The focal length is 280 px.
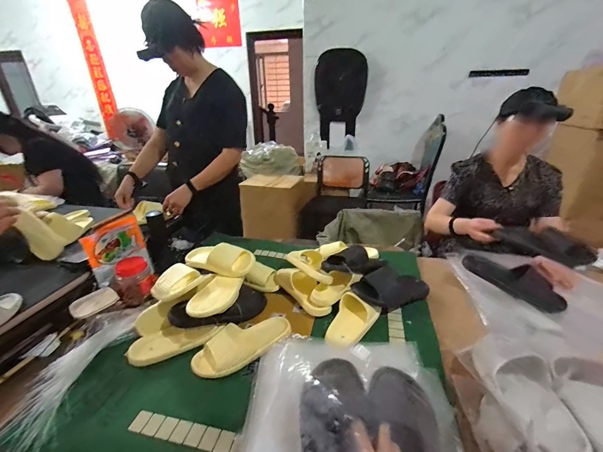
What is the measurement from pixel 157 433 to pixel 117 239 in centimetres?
59.5

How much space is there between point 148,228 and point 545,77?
2501 millimetres

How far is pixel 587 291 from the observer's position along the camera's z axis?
0.764 m

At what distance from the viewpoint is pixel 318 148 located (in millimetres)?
2408

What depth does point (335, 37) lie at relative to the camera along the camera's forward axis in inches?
81.39

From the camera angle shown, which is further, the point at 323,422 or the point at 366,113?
the point at 366,113

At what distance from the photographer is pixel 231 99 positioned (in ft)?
4.100

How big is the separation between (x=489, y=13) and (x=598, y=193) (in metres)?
1.253

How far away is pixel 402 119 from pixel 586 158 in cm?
111.9

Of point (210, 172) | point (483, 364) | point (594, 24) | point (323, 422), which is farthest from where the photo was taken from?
point (594, 24)

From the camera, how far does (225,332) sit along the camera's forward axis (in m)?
0.709

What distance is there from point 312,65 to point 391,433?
7.823ft

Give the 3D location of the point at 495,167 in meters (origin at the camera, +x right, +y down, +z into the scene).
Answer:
(0.756, -0.228, 1.096)

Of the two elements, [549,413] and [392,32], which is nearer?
[549,413]

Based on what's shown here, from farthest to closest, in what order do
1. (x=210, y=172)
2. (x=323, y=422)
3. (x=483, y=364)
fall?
(x=210, y=172) → (x=483, y=364) → (x=323, y=422)

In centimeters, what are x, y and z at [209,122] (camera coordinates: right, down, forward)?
(-41.6, -46.8, 128.0)

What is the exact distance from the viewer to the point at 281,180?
7.201ft

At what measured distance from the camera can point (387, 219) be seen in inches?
52.93

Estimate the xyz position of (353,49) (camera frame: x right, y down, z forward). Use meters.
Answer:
(0.389, -1.315, 2.100)

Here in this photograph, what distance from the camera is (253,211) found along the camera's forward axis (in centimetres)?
221.7

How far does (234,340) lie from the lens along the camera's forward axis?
701 millimetres

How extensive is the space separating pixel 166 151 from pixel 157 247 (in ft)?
1.400
